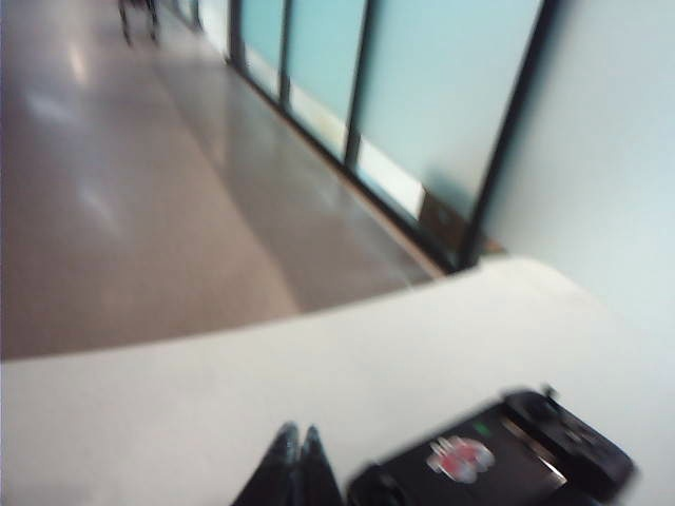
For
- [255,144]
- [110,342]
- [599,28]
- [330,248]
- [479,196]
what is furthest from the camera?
[255,144]

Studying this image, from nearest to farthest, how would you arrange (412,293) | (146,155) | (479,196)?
(412,293)
(479,196)
(146,155)

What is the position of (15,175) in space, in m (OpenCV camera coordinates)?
(-1.601, -0.382, 2.324)

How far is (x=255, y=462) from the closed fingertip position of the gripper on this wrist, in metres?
0.303

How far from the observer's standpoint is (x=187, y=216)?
88.68 inches

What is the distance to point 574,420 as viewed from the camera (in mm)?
392

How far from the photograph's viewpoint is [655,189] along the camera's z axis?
129.3cm

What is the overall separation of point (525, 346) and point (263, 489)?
1.673 feet

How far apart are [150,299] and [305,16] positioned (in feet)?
7.019

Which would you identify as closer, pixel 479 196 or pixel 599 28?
pixel 599 28

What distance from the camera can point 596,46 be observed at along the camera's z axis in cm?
142.0

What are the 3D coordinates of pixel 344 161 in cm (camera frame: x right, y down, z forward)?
(-1.2, -55.8, 287.6)

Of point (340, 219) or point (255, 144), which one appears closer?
point (340, 219)

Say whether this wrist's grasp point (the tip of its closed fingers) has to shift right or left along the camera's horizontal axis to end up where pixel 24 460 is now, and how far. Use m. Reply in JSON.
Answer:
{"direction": "left", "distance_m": 0.220}

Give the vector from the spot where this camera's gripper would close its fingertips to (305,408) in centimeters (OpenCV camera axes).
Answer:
(-2.6, 9.6, 32.2)

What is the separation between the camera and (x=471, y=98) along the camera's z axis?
1.929 metres

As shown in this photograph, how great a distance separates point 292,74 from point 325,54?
522mm

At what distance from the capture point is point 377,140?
8.392ft

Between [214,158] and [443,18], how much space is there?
152.7 centimetres

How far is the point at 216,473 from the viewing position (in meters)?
0.354

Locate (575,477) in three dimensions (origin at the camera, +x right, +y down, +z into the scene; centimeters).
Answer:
(16.8, 16.4, 35.4)

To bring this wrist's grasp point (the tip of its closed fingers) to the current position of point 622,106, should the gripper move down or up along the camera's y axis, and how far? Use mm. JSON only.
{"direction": "up", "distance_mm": 455}

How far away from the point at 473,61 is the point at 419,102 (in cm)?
36.1

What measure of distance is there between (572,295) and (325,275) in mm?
1438

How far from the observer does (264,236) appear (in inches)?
87.07

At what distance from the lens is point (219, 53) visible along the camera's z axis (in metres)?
4.819

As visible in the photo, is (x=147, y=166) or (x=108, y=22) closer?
(x=147, y=166)
